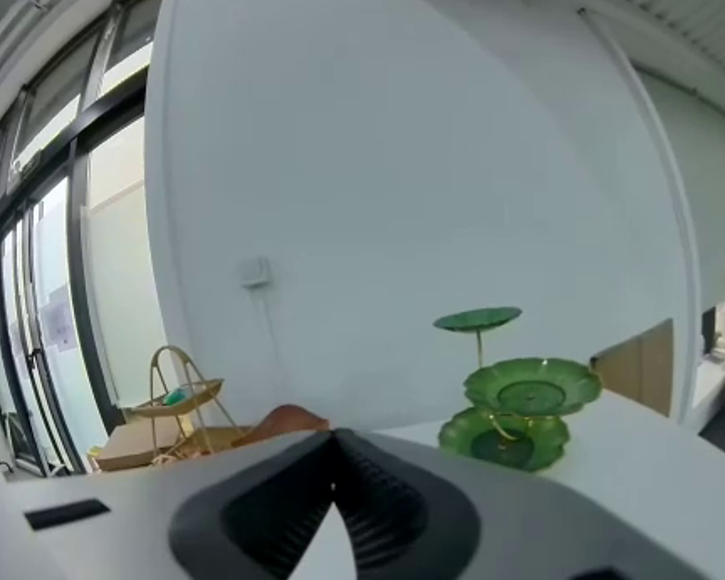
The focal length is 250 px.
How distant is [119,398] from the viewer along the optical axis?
3.408 feet

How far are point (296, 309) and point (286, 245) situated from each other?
19.4 cm

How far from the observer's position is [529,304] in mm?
741

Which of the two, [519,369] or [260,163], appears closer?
[519,369]

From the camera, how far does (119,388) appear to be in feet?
3.423

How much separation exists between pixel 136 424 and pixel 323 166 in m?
1.052

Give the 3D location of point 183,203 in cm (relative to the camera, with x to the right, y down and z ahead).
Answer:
(-60.3, -30.4, 72.2)

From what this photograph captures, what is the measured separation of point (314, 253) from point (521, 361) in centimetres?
58.1

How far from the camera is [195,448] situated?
1.703 ft

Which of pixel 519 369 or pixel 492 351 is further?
pixel 492 351

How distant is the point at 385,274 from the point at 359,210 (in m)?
0.202

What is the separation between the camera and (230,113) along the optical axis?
72.2cm

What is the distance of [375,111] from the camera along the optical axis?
731 mm

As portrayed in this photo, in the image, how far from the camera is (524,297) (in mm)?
741

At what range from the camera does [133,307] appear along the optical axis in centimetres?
103.6

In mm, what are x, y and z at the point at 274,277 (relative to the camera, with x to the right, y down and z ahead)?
(-263, -39, 729)

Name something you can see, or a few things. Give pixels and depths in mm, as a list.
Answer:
- green lotus-leaf stand [519,414]: 283 mm

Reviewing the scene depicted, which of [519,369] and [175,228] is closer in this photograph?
[519,369]
